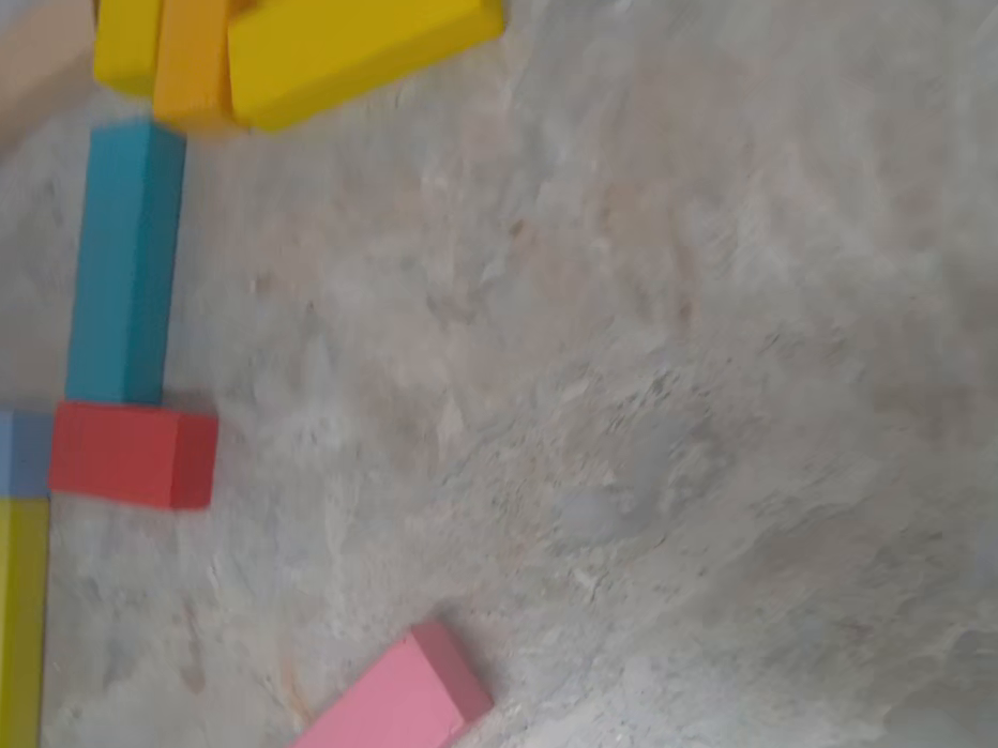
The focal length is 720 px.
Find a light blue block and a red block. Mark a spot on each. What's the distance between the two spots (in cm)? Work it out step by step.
Light blue block: at (137, 152), depth ≈ 24.4 cm
Red block: at (130, 451), depth ≈ 23.5 cm
Difference in the image plane ≈ 9.4 cm
Depth difference = 24.4 - 23.5 = 0.9 cm
Straight-line distance = √(difference in the image plane² + depth difference²) = √(9.4² + 0.9²) = 9.4 cm
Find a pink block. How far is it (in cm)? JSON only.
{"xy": [416, 700], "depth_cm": 19.2}
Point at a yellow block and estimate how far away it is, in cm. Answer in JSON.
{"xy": [2, 553], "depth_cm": 25.9}
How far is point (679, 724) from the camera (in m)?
0.18
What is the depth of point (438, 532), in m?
0.21
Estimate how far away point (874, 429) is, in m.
0.17
